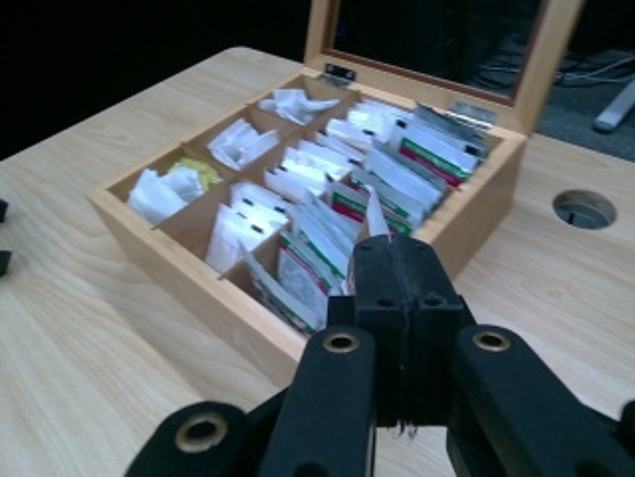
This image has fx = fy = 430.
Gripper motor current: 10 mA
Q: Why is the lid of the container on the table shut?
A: The lid isn't shut; it is standing open at the back.
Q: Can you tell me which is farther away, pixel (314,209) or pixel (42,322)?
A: pixel (42,322)
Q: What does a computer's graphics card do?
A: It produces the images that are shown on the computer's screen.
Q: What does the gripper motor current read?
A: 10 mA
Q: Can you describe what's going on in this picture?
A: A dark gripper reaches toward an open wooden box with compartments, which sits on a light wood-look table. The compartments hold rows of small paper packets and some crumpled white wrappers. Behind the table it is mostly dark, with some cables visible at the upper right.
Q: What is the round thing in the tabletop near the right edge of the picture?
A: It looks like a round hole in the table, probably for passing cables through.
